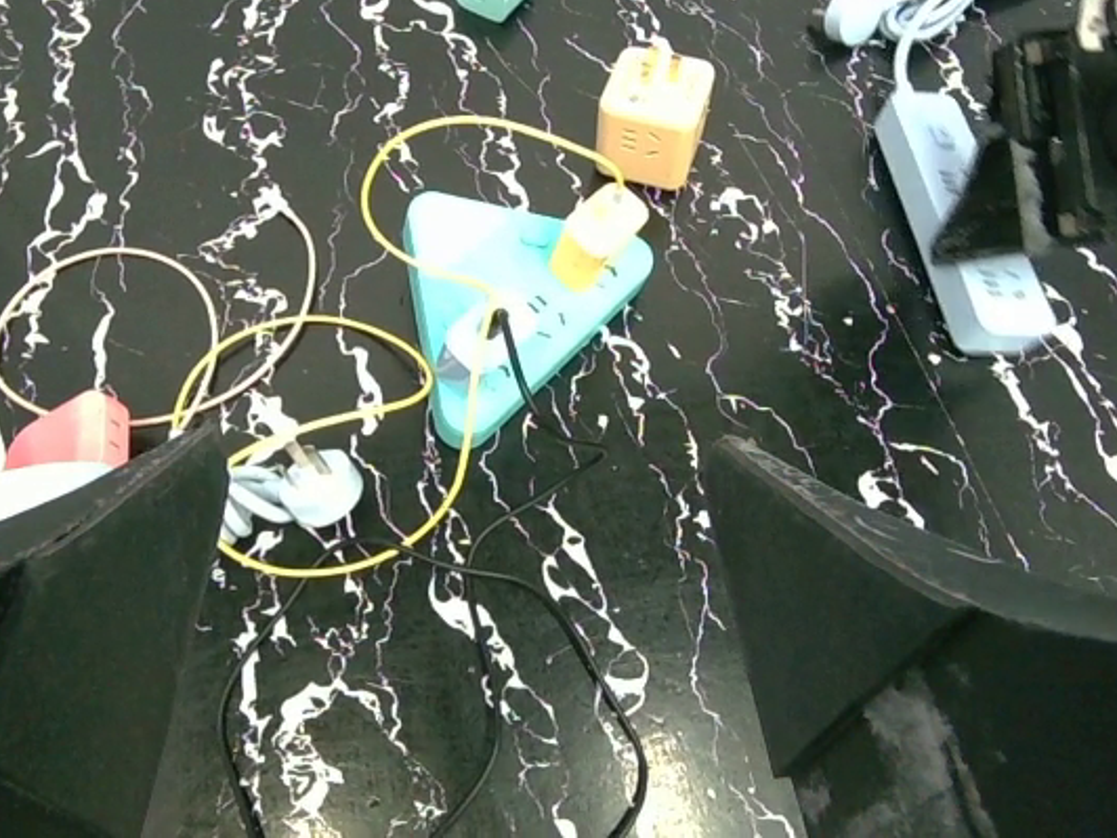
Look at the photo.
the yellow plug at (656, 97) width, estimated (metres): 0.058
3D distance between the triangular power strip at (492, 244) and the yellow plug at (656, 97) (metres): 0.131
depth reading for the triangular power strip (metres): 0.432
